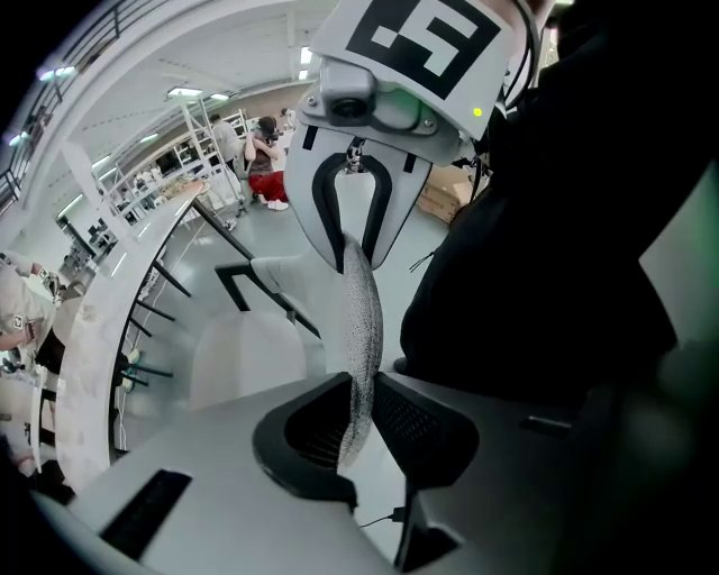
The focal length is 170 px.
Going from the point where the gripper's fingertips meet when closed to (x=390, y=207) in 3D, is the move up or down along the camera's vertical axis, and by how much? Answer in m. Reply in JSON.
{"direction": "up", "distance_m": 0.109}

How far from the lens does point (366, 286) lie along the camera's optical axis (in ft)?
0.398

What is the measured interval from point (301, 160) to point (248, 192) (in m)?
2.107

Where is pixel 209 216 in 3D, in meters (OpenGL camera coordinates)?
(-0.750, 0.359, -0.643)

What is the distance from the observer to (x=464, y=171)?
4.272 feet

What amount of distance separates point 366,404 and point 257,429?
7.2 centimetres

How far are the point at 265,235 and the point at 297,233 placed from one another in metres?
0.318

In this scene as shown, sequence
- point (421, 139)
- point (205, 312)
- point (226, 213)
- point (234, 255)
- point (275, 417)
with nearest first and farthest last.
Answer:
point (275, 417) → point (421, 139) → point (205, 312) → point (234, 255) → point (226, 213)

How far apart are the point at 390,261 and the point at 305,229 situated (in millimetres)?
1180

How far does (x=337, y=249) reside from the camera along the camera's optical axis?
0.126m

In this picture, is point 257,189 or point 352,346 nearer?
point 352,346

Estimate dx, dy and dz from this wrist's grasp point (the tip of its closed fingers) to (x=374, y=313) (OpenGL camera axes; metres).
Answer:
(0.002, 0.036, -0.002)

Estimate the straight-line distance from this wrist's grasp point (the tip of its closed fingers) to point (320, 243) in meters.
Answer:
0.095

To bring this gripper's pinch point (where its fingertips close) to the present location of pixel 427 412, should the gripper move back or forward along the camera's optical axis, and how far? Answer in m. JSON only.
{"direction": "back", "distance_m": 0.057}

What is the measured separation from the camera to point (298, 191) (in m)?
0.100

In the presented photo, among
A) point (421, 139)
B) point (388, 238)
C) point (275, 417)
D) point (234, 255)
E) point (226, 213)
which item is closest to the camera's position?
point (275, 417)

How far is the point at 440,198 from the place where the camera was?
1376mm

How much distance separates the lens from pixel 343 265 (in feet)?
0.437

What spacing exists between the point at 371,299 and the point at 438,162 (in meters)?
0.102

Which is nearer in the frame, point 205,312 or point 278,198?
point 205,312

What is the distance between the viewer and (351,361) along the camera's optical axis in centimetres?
10.3

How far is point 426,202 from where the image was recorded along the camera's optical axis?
5.098ft

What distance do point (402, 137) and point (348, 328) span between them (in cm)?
12.6

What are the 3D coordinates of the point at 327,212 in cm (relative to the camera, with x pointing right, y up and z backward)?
(-2.3, 5.2, -11.0)

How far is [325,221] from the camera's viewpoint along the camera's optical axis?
0.113 m

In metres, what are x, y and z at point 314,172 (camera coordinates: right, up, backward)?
(-0.029, 0.074, -0.094)

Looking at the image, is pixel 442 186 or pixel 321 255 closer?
pixel 321 255
